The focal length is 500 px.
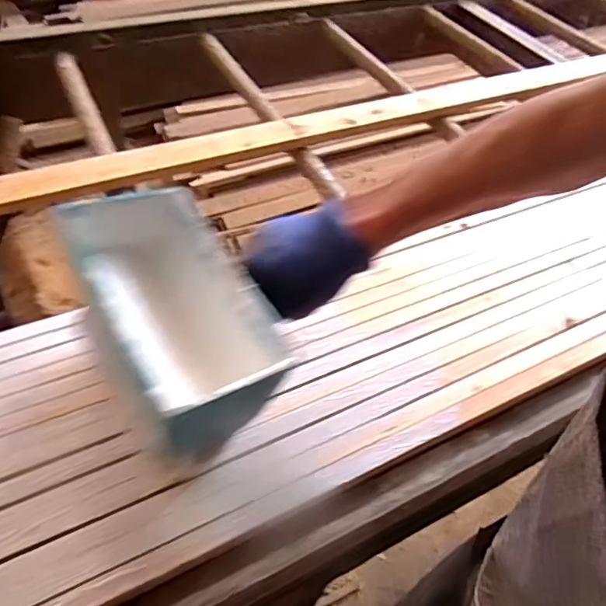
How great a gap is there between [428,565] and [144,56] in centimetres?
129.7

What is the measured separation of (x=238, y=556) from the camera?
1.343 ft

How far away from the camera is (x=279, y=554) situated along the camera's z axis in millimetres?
412

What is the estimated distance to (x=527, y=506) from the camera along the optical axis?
1.147 feet

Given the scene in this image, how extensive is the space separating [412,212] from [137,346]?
0.733 ft

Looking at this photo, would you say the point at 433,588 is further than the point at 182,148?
No

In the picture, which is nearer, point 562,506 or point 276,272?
point 562,506

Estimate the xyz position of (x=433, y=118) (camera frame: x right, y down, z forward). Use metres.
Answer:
(0.245, -0.345, 0.936)

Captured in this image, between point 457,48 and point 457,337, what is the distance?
1.175m

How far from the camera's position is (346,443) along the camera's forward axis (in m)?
0.446

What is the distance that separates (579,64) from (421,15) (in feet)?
1.465

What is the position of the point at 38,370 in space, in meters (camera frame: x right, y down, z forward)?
(-0.245, 0.063, 0.464)

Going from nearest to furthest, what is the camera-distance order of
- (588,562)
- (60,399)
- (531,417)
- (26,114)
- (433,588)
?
(588,562) → (60,399) → (531,417) → (433,588) → (26,114)

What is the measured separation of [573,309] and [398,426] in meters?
0.273

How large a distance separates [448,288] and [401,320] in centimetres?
8.0

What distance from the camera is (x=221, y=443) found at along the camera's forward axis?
1.432ft

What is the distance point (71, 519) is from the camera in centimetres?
38.8

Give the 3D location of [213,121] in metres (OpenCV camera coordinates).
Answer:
(-0.406, -0.820, 2.265)

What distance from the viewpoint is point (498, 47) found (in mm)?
1249

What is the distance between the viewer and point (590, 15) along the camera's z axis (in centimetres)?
162.7

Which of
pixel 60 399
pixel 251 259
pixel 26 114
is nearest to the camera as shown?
pixel 251 259

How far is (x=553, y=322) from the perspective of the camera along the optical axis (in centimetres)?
56.3

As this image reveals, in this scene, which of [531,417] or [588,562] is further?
[531,417]
